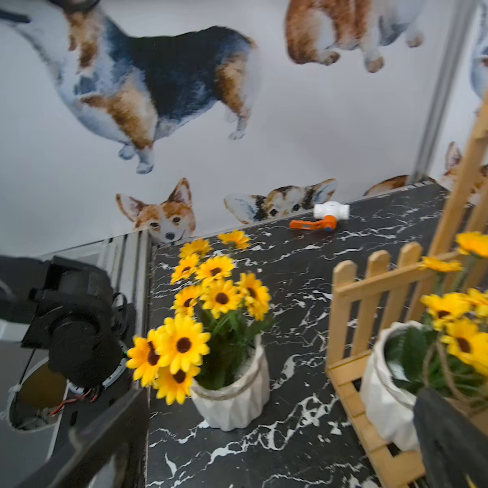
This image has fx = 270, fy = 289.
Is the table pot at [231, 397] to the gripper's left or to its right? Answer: left
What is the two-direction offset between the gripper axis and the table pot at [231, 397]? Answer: left: 0.050 m and down: 0.150 m
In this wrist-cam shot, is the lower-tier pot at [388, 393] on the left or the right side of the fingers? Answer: right
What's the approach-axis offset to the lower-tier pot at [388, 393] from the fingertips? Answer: about 0.097 m
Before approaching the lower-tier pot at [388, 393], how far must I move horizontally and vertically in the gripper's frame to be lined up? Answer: right: 0.092 m and down: 0.124 m
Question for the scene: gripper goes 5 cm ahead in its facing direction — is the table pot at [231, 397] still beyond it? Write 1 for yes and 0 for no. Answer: 1
